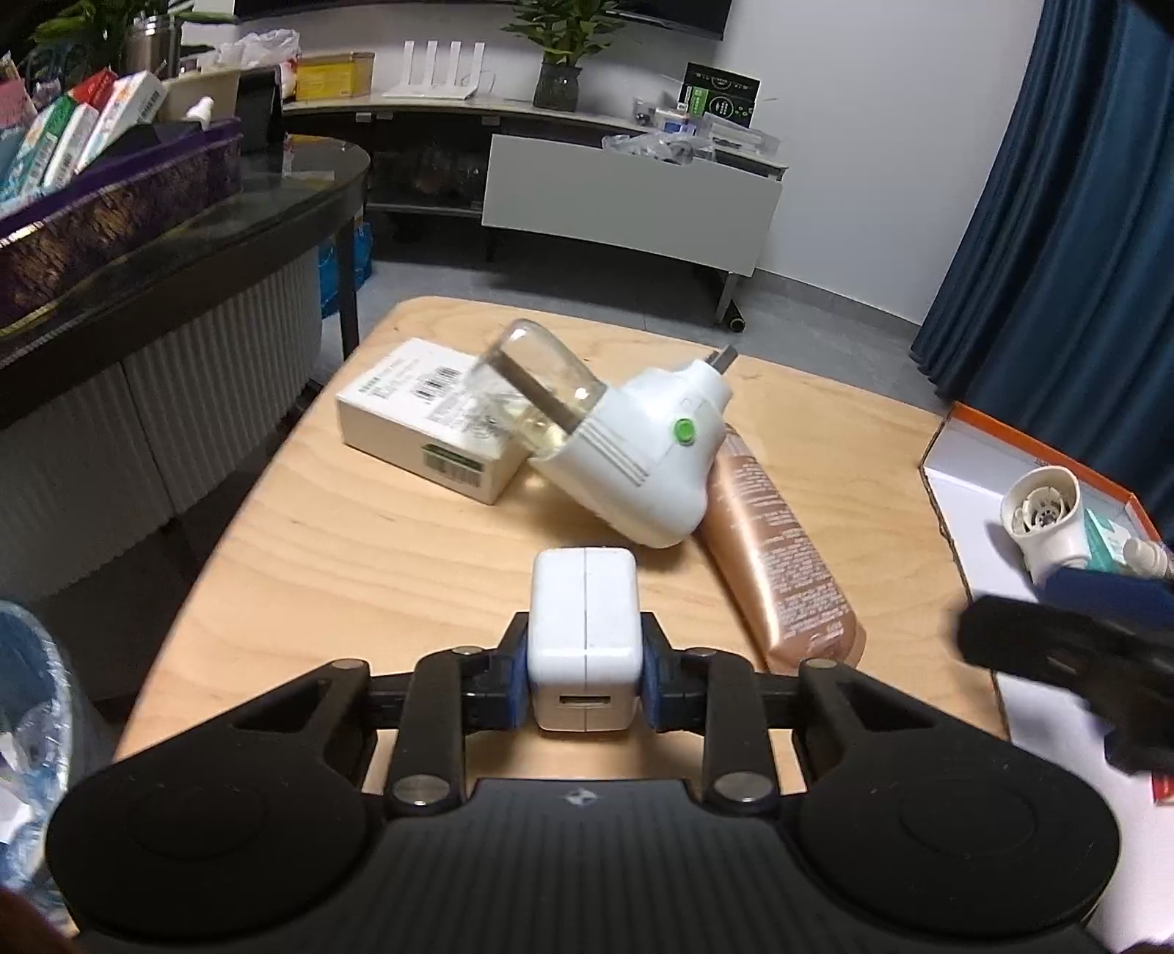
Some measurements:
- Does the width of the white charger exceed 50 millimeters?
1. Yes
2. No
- 2
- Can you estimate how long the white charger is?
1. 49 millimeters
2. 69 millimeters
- 1
